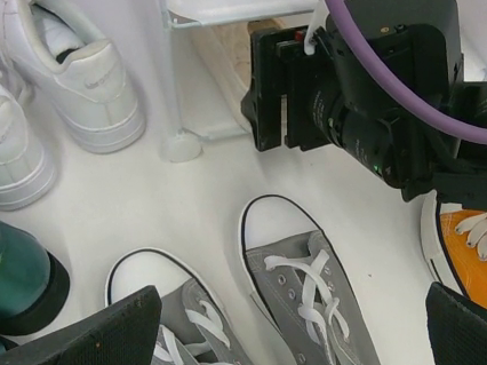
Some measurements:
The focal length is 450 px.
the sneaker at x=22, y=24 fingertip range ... 399 millimeters.
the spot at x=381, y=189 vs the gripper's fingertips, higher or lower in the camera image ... Higher.
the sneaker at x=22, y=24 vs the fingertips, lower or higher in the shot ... Higher.
